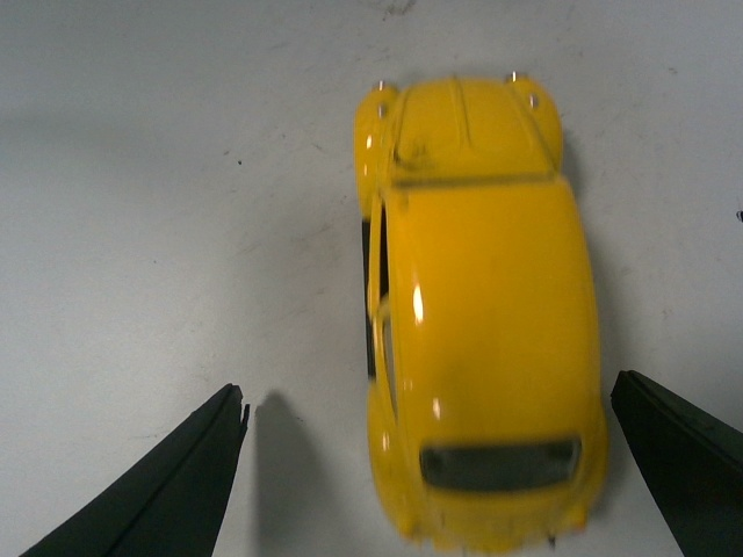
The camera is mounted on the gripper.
Am I, at my fingertips, closer than 0.62 inches to the car at (489,440)? True or false?
False.
